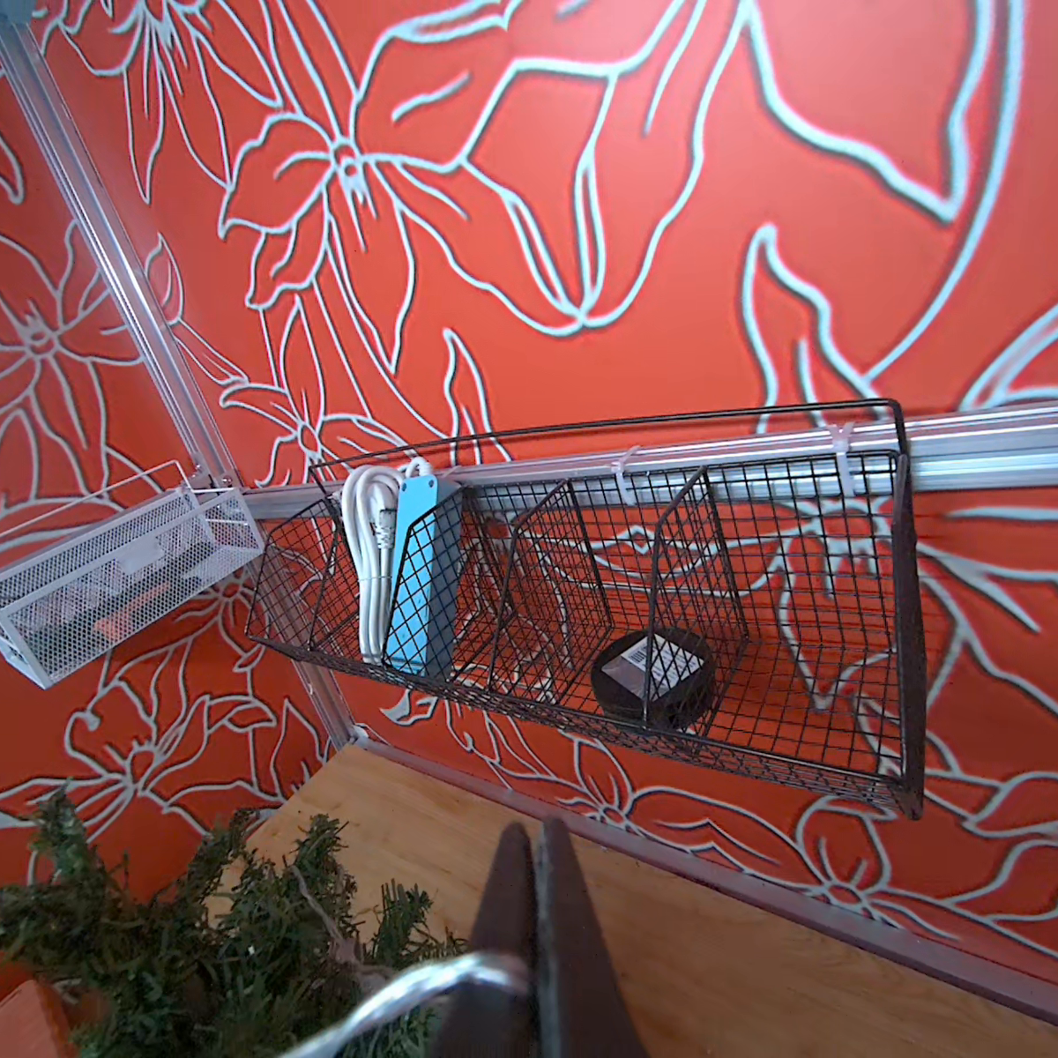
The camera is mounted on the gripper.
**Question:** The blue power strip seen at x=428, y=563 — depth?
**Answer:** around 48.0 cm

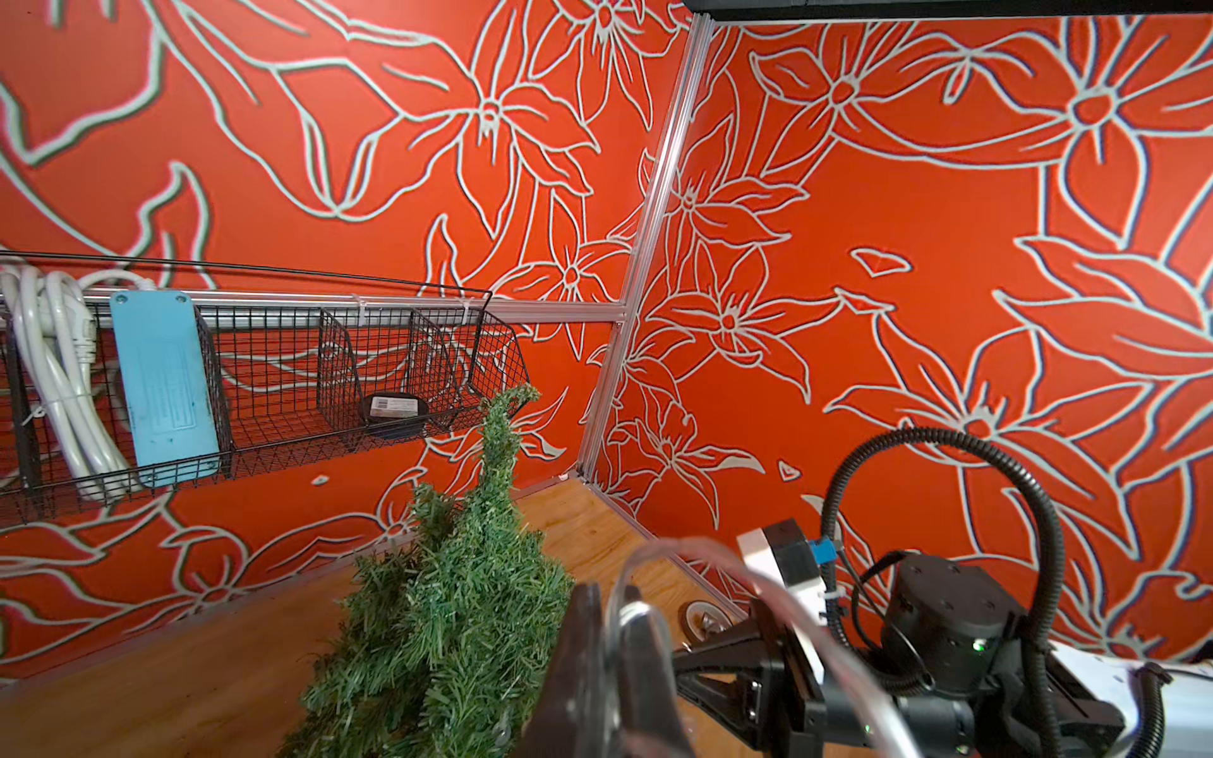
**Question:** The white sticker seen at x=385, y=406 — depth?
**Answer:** around 54.6 cm

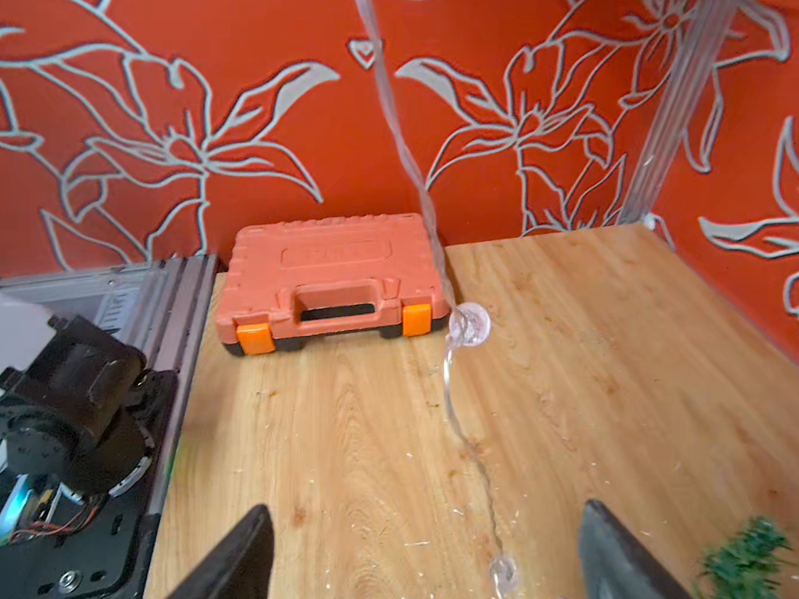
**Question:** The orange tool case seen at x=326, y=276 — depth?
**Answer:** around 49.8 cm

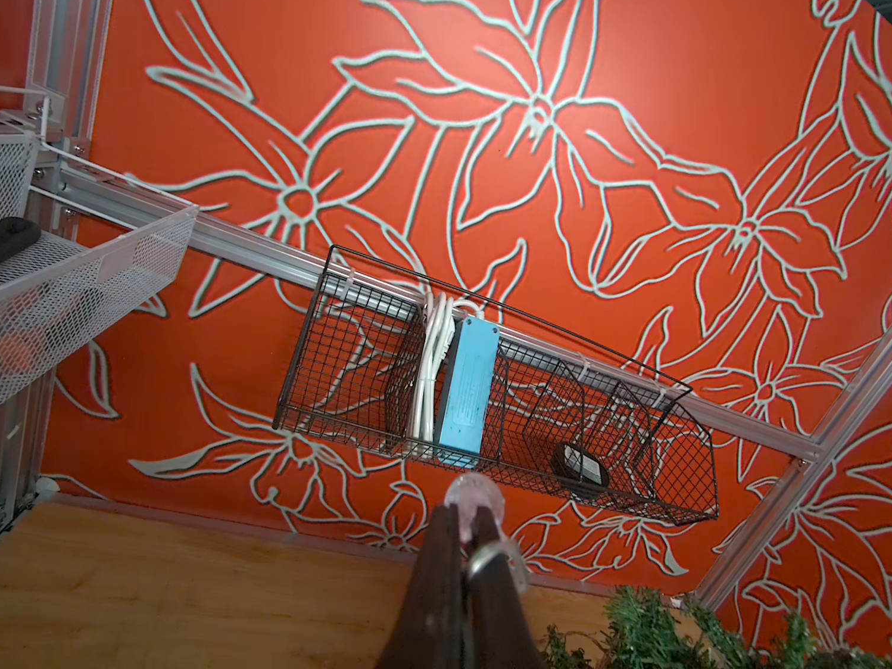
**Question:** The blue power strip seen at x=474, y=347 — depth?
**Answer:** around 47.6 cm

